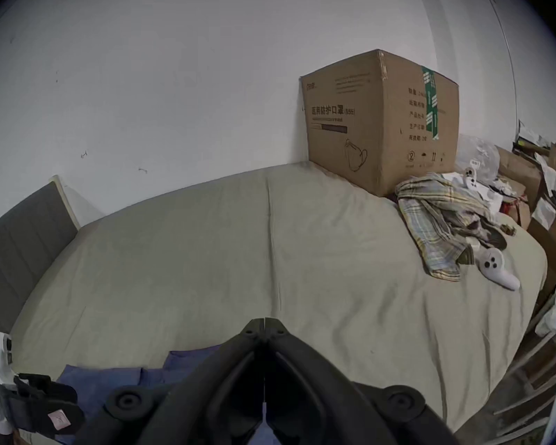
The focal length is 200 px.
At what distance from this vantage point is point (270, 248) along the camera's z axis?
43.7 cm

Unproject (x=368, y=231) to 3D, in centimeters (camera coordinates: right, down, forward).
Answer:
(22.5, 1.8, 45.8)

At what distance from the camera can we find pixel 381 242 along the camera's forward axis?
1.361 ft

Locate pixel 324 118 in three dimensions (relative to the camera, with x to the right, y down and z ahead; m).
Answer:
(0.223, -0.487, 0.839)

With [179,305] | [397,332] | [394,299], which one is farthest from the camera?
[179,305]

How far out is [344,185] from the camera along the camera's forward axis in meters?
0.727

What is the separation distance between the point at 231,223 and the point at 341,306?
1.255 feet

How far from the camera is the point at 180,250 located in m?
0.465

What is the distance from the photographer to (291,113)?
99.2 centimetres

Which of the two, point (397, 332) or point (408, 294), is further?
point (408, 294)

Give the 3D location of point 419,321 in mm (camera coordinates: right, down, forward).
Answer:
(226, 149, 233)

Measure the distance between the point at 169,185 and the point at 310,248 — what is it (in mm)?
888

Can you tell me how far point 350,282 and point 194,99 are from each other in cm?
102.2

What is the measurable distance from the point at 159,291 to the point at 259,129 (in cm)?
91.6

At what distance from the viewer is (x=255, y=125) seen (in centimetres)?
96.9

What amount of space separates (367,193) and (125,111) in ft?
3.855

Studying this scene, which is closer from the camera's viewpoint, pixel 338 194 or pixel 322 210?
pixel 322 210

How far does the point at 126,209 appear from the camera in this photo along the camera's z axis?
2.824ft

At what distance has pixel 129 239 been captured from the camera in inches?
22.12

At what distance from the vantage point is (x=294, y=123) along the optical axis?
3.361 ft

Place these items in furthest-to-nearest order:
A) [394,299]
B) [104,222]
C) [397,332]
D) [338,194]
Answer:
[104,222], [338,194], [394,299], [397,332]

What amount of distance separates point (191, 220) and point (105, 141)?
0.758 metres

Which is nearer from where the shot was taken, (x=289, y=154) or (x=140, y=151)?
(x=140, y=151)
